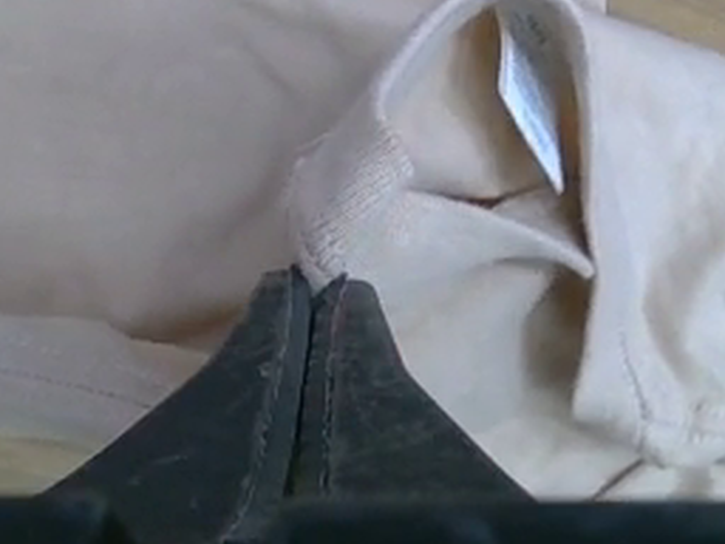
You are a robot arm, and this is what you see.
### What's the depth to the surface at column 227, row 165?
Roughly 27.2 cm from the viewpoint.

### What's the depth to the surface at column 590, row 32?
Roughly 27.6 cm from the viewpoint.

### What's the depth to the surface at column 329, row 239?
Roughly 15.0 cm from the viewpoint.

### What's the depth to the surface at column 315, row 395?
Roughly 10.3 cm from the viewpoint.

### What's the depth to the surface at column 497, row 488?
Roughly 8.1 cm from the viewpoint.

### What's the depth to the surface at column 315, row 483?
Roughly 8.5 cm from the viewpoint.

